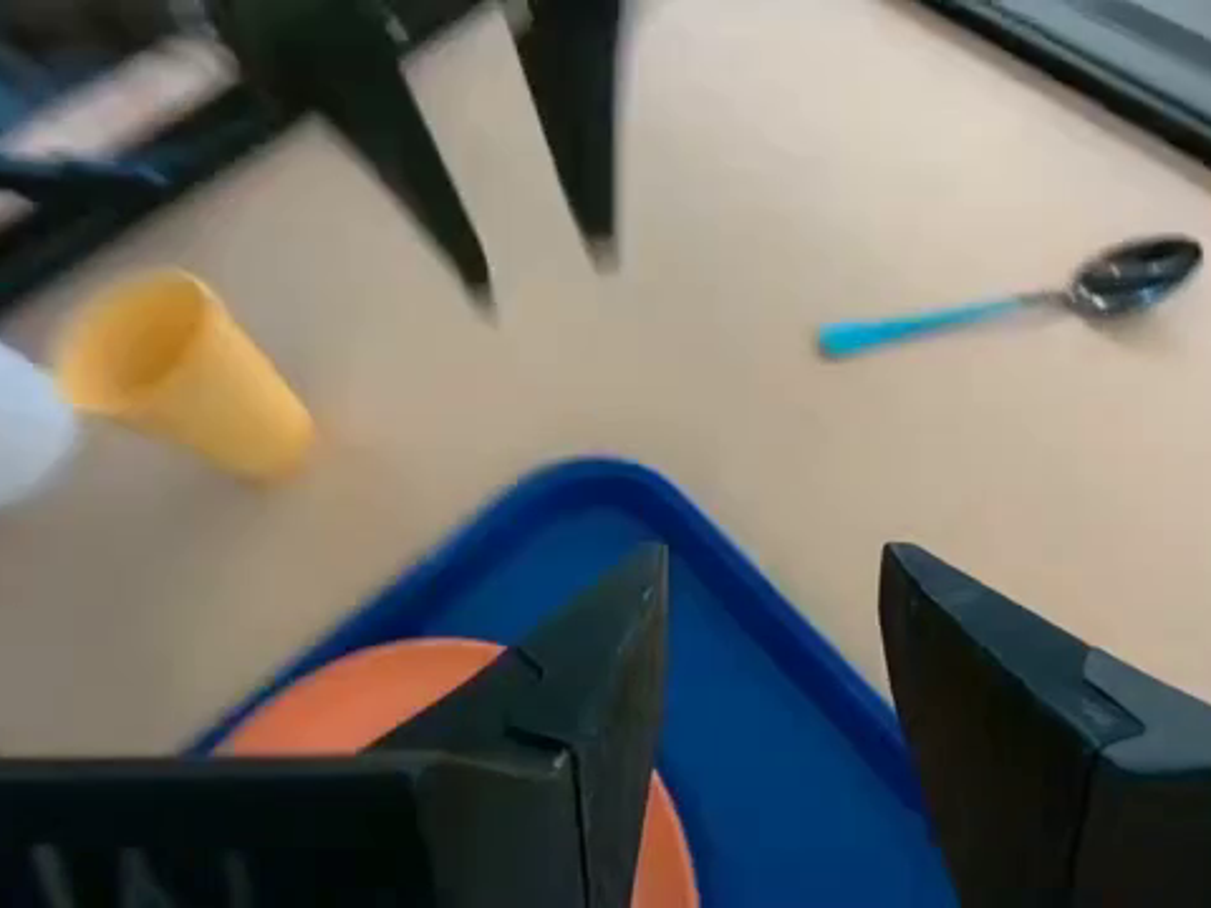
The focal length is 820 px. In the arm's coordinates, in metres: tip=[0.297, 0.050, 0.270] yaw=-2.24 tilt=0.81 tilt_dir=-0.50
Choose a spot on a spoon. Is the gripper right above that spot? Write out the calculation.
Spoon: pixel (1023, 308)
Going straight down, the gripper lands at: (858, 763)
Offset right in the image: about 0.108 m
Offset up in the image: about 0.240 m
Image right, in the arm's axes = (cos(yaw), sin(yaw)) = (cos(-2.24), sin(-2.24)) = (-0.620, -0.784)
Image up, in the arm's axes = (-sin(yaw), cos(yaw)) = (0.784, -0.620)
Move = offset right * image right + offset up * image up = 0.108 * (-0.620, -0.784) + 0.240 * (0.784, -0.620) = (0.121, -0.233) m
New position = tip + move = (0.297, 0.050) + (0.121, -0.233) = (0.418, -0.183) m
Length of the move = sqrt(0.121^2 + (-0.233)^2) = 0.263 m
Lined up (within 0.02 m)? 0.263 >= 0.02, so no
